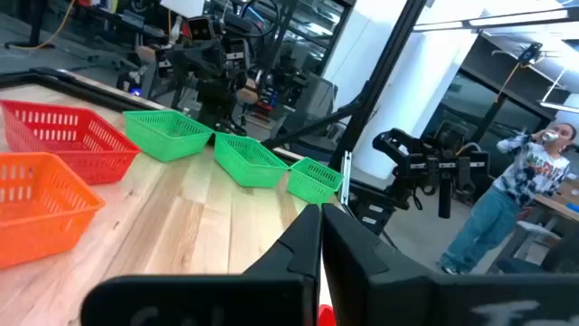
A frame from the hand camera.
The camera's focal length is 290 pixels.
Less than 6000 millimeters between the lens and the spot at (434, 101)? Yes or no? yes
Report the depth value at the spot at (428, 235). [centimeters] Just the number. 368.6
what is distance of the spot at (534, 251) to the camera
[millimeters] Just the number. 2483
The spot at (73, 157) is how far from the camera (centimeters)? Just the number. 34.7
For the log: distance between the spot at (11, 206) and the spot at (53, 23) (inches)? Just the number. 195.0
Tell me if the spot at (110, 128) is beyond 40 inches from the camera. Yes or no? no
